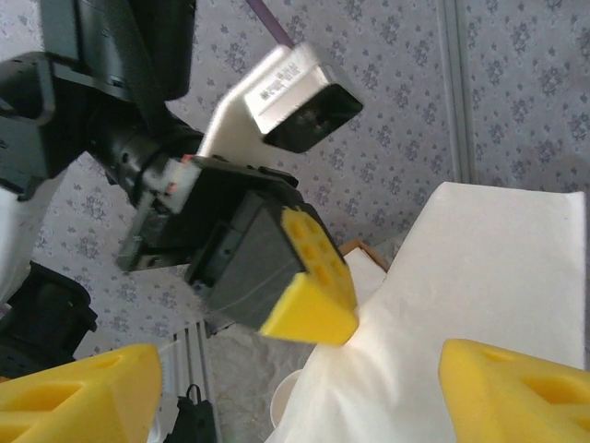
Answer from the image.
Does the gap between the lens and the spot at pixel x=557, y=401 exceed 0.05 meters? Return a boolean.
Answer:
true
